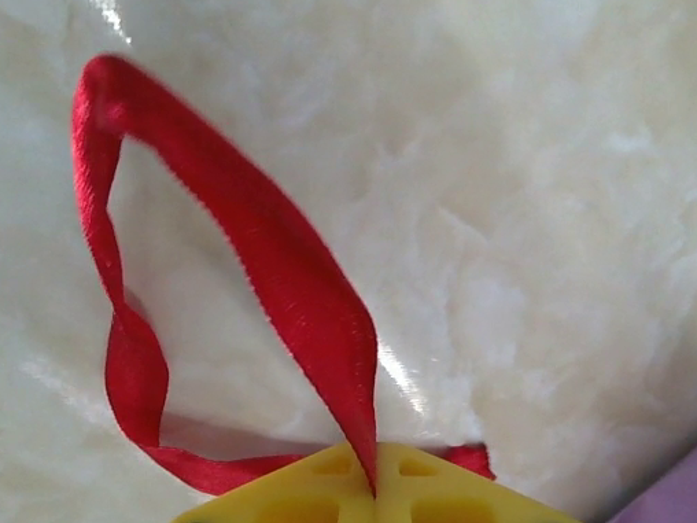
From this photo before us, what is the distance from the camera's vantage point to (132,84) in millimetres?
134

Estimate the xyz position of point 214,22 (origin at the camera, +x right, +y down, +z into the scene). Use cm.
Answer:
(-3.3, -5.9, 13.4)

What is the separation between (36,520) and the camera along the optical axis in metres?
0.171

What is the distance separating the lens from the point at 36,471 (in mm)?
165

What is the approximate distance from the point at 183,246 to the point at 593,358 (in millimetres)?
158

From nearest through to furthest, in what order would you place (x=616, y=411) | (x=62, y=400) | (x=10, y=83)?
1. (x=10, y=83)
2. (x=62, y=400)
3. (x=616, y=411)

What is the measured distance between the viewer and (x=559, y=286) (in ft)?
0.623

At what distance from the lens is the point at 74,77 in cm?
13.1

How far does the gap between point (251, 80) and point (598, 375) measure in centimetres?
17.1

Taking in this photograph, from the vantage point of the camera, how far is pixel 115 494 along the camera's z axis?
0.574ft

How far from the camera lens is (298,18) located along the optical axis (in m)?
0.138

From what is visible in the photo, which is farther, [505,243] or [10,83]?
[505,243]

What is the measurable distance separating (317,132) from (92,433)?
4.44 inches

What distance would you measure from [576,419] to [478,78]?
144 mm

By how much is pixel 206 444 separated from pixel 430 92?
0.130m

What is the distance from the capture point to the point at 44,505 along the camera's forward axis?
0.170 meters

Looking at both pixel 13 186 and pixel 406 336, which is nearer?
pixel 13 186

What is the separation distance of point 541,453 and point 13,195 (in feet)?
0.677

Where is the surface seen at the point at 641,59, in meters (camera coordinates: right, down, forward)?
(0.093, -0.064, 0.167)

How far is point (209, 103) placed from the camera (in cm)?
14.0

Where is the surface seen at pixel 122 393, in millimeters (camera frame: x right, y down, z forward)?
(-67, 39, 161)

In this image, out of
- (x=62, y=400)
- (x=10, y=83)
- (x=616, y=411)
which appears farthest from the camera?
(x=616, y=411)

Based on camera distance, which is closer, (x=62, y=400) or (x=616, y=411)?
(x=62, y=400)
